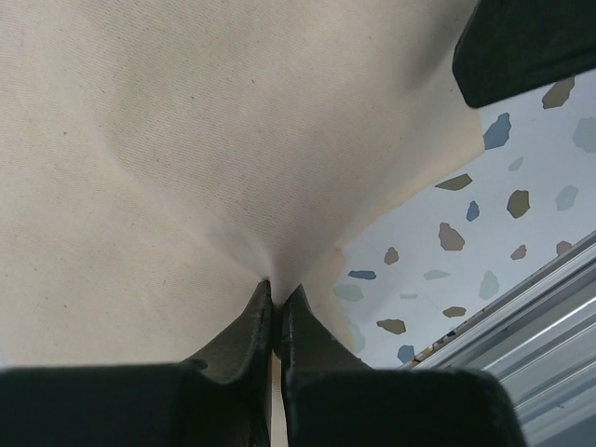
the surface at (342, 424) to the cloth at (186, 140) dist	6 inches
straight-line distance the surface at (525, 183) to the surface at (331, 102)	4 inches
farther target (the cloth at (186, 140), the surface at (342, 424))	The cloth at (186, 140)
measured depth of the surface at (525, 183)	7 inches
